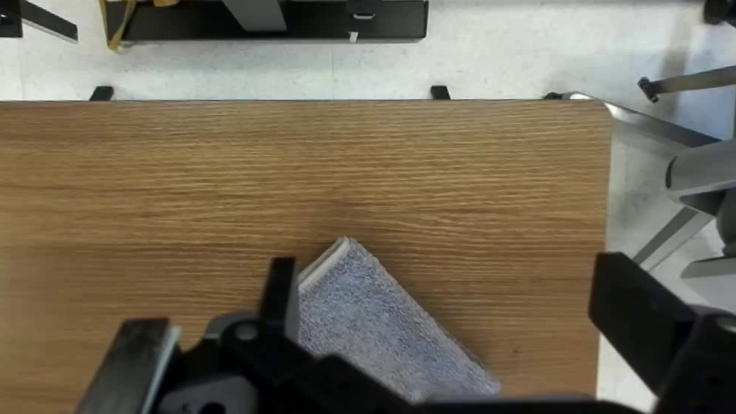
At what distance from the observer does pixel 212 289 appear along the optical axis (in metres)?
0.42

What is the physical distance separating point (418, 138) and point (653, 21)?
89.2 cm

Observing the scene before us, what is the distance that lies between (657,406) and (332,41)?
1013 mm

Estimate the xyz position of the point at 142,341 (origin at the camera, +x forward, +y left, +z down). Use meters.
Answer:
(0.105, 0.044, 0.026)

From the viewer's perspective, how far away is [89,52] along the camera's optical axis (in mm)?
1048

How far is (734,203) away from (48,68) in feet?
3.77

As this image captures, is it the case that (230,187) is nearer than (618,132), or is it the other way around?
(230,187)

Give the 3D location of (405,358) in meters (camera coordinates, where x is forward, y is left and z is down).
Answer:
(0.396, -0.027, 0.111)

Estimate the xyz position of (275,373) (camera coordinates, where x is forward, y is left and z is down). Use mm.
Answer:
(94, 16, 29)

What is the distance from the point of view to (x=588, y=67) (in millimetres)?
1076

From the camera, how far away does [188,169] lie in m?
0.40

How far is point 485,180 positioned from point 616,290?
0.880 feet

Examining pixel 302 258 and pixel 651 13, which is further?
pixel 651 13

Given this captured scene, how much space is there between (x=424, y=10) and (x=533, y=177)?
69.1cm

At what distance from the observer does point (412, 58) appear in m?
1.06

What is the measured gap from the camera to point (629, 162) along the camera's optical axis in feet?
3.63

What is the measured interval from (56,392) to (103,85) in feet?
2.59

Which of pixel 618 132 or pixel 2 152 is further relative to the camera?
pixel 618 132

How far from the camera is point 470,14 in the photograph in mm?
1051

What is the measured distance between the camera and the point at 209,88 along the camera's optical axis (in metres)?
1.06

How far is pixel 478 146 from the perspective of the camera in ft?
1.34
